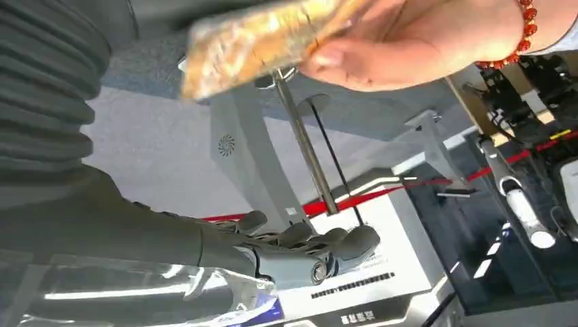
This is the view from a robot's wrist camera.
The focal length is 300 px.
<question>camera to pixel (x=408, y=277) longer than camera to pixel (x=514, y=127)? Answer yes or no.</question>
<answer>yes</answer>
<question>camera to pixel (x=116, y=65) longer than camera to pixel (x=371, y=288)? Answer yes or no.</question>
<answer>no</answer>
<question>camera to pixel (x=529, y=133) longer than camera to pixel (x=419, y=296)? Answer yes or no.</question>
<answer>no</answer>
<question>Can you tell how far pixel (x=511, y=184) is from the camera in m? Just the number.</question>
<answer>1.54</answer>
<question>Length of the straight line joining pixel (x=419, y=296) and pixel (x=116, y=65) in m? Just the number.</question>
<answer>5.34</answer>
